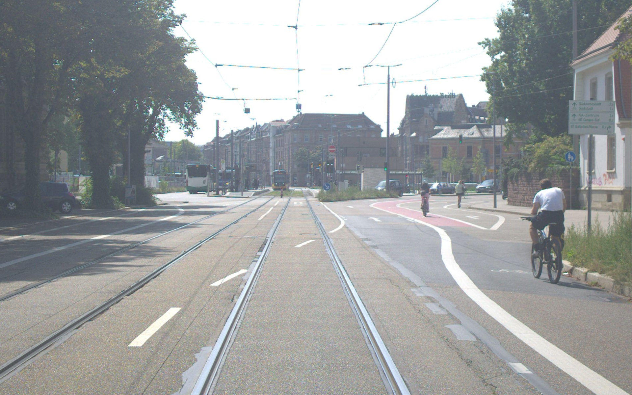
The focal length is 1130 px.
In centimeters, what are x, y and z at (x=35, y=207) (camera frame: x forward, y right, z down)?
(4537, -1120, 57)

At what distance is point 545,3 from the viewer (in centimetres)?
7341

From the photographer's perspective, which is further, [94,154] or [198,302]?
[94,154]

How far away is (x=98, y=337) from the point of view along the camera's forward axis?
10.9 metres

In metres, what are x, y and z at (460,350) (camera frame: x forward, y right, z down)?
(10.19, 1.33, 1.41)

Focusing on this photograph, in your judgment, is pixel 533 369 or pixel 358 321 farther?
pixel 358 321

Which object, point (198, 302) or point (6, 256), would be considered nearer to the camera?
point (198, 302)

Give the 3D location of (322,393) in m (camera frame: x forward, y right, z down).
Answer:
(8.14, 0.06, 1.44)

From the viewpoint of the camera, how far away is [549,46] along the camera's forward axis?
72.8m

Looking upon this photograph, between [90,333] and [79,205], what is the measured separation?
41275mm

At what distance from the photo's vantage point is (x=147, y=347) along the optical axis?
10343mm

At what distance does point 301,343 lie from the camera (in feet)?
35.2

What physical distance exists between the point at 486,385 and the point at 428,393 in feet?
1.90

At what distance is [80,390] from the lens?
829 cm

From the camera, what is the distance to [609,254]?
18669 mm

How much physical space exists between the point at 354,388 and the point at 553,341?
10.6 feet

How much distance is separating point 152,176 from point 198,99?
5.89 m

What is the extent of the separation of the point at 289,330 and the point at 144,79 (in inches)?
1872

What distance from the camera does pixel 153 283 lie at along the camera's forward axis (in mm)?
16768

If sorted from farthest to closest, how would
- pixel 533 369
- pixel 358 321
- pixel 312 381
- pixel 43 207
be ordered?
pixel 43 207 → pixel 358 321 → pixel 533 369 → pixel 312 381

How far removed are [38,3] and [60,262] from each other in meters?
9.67

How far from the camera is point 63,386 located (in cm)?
832

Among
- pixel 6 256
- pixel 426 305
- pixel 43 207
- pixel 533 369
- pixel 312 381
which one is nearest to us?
pixel 312 381
